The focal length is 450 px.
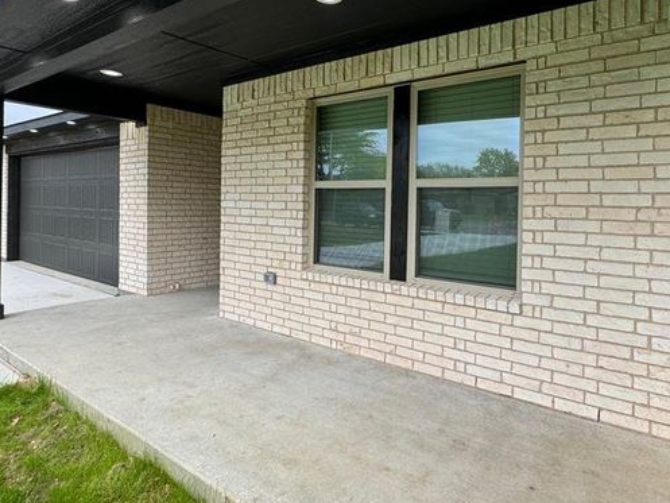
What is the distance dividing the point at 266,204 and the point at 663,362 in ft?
11.1

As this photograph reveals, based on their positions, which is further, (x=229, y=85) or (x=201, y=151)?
(x=201, y=151)

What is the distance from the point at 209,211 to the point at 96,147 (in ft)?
7.10

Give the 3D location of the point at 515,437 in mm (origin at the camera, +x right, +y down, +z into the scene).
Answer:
(968, 973, 2385)

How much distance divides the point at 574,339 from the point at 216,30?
3.24m

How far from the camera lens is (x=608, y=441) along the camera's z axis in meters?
2.30

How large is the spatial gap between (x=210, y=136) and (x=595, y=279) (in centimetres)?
564

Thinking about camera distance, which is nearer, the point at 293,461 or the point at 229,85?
the point at 293,461

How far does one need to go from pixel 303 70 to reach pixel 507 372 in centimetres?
299

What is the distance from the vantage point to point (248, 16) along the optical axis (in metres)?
3.10

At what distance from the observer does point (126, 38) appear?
3078 mm

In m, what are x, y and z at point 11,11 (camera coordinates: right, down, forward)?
(-2.02, -1.54, 3.08)

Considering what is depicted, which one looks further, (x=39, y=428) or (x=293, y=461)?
(x=39, y=428)

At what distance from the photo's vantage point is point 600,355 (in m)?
2.47

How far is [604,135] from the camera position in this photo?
2.35m

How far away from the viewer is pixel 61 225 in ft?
27.5

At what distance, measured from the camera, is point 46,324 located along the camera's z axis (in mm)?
4955

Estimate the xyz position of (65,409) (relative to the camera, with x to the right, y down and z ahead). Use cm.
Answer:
(-165, 97, 325)

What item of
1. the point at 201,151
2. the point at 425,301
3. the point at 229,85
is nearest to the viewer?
the point at 425,301

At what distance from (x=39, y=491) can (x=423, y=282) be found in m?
2.37

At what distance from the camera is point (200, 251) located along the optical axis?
6.77m

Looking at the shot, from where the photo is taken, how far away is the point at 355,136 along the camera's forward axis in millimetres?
3832

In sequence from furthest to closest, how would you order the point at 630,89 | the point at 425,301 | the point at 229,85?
the point at 229,85 → the point at 425,301 → the point at 630,89
